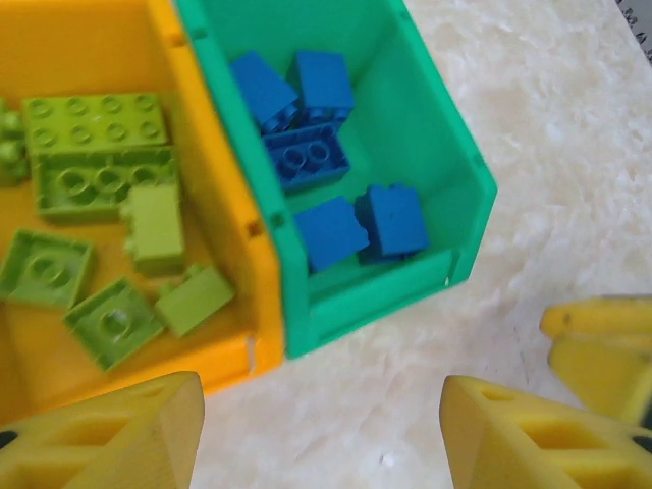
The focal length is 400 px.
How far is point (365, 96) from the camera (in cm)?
25.3
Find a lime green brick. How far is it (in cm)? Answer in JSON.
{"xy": [184, 306], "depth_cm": 18.2}
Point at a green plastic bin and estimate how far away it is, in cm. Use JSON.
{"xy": [403, 134], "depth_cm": 23.4}
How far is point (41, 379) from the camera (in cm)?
18.1
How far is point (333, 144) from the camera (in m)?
0.243
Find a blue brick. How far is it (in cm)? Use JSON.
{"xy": [309, 158], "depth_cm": 23.1}
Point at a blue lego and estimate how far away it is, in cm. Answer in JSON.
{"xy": [331, 231], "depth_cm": 21.4}
